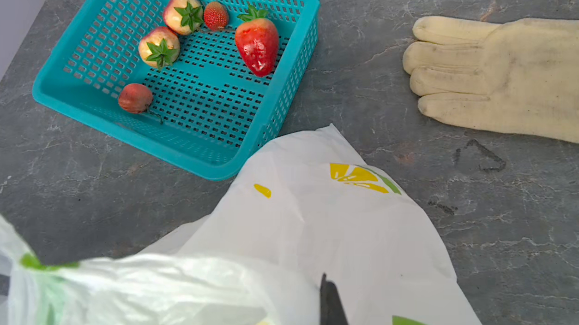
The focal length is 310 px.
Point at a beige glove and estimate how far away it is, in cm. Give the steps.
Pixel: (549, 82)
Edge pixels: (533, 135), (548, 19)
Span in pixels = sqrt((548 - 533)**2 + (135 - 19)**2) = 117 px
Actual span ~ 13.1 cm
Distance = focal length * actual span / span in pixels = 310 * 13.1 / 117 = 34.7 cm
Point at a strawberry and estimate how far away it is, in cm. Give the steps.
Pixel: (256, 44)
Edge pixels: (238, 50), (276, 31)
Span in pixels = sqrt((276 - 238)**2 + (50 - 31)**2) = 42 px
Actual span ~ 5.7 cm
Distance = focal length * actual span / span in pixels = 310 * 5.7 / 42 = 42.1 cm
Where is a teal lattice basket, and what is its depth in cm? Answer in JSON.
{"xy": [97, 40], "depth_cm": 46.1}
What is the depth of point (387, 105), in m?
0.379
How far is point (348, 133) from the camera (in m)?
0.380
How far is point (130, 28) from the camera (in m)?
0.492
